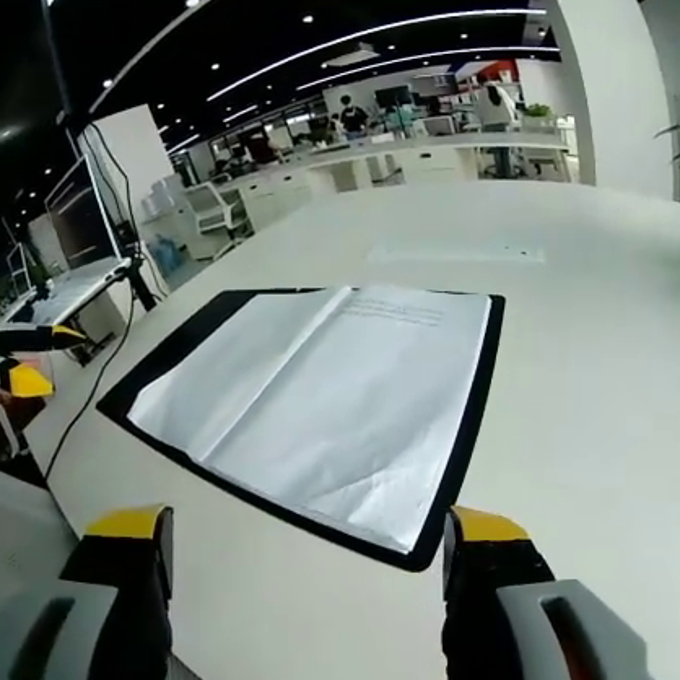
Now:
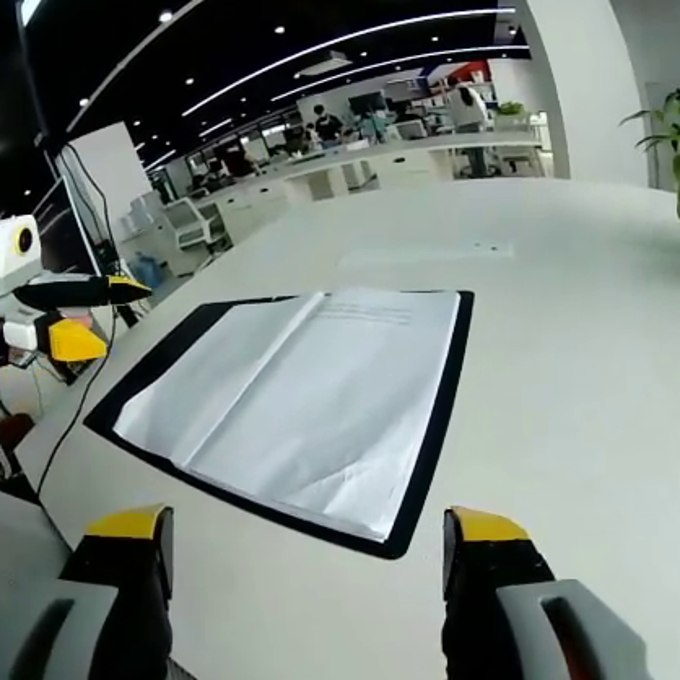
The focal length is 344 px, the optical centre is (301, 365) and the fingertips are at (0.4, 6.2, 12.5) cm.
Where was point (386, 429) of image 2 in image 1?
[414, 436]
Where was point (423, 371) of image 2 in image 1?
[453, 377]
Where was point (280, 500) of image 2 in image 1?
[303, 504]
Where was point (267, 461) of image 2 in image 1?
[290, 462]
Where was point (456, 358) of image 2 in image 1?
[486, 365]
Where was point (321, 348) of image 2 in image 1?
[348, 346]
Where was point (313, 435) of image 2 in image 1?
[338, 438]
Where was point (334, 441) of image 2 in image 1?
[360, 446]
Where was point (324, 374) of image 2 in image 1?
[351, 374]
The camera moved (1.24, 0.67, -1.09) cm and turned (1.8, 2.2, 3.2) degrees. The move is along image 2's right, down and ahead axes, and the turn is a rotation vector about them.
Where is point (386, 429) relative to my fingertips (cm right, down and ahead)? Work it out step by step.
Same point in image 1: (414, 436)
Lens distortion: too large to triangulate
Depth ≈ 25.0 cm
Right of the camera ≈ 6.4 cm
Down from the camera ≈ 4.8 cm
From the fingertips = (right, down, depth) − fingertips = (6.4, 4.8, 25.0) − (0.4, 6.2, 12.5) = (6.0, -1.4, 12.5) cm
Would the fingertips close on that exact spot? no
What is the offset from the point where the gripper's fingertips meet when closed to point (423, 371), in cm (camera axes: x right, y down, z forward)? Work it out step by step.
Same point in image 1: (453, 377)
Lens distortion: too large to triangulate
Depth ≈ 29.1 cm
Right of the camera ≈ 10.8 cm
Down from the camera ≈ 0.6 cm
From the fingertips = (right, down, depth) − fingertips = (10.8, 0.6, 29.1) − (0.4, 6.2, 12.5) = (10.4, -5.6, 16.6) cm
Would the fingertips close on that exact spot? no
